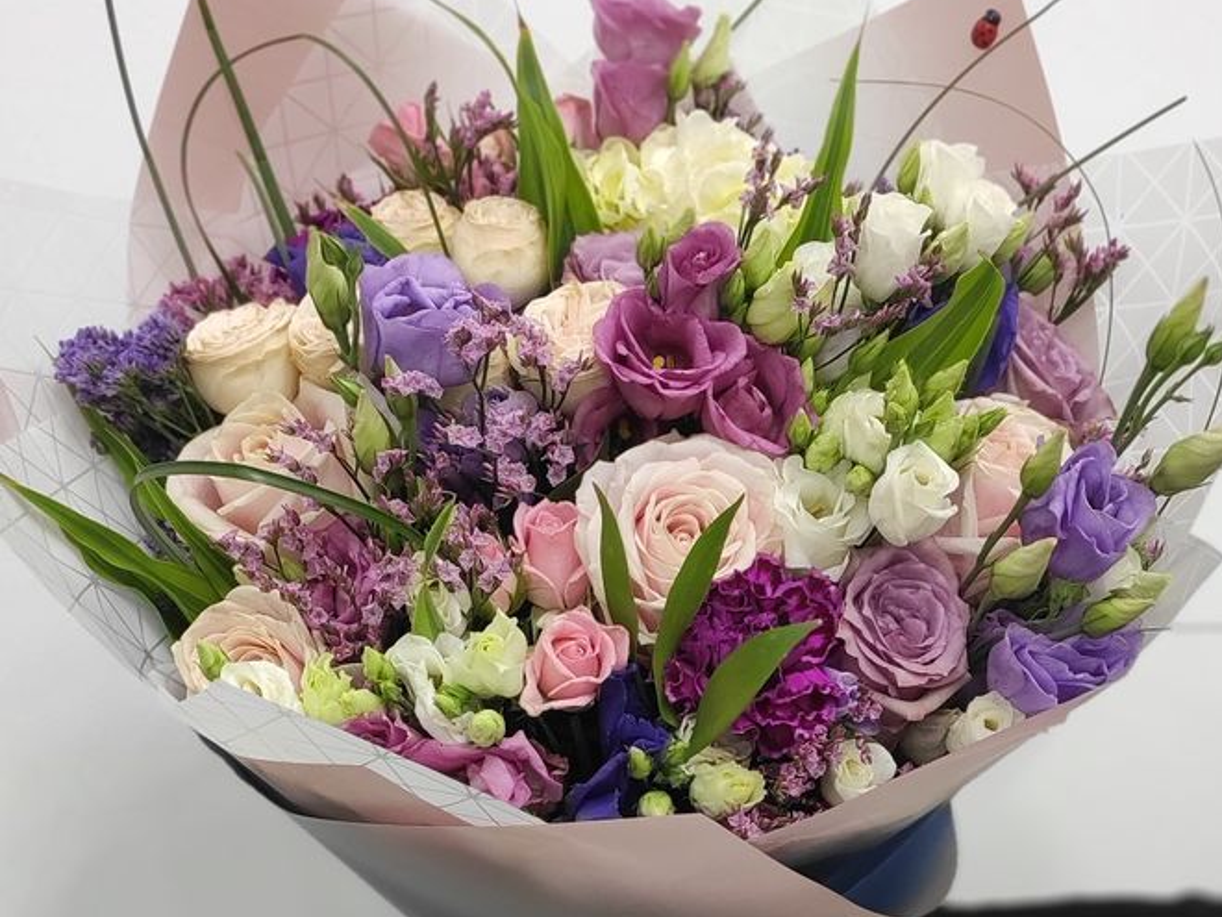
(1) how far is the green grass blade located at (743, 680) from the green leaf located at (284, 488) in real life
Tell me briefly.
Solution: Close to 168 mm.
(2) how far is the white rose located at (676, 512) from the purple rose located at (906, 627) in real life
Tell me briefly.
Solution: Close to 90 mm.
(3) how far is the spot at (349, 606) from the spot at (880, 556) in real life
Tell me briefly.
Solution: Close to 189 mm.
(4) how far is the spot at (273, 593) from the spot at (771, 2) in real life
Tell me briefly.
Solution: Close to 365 mm.
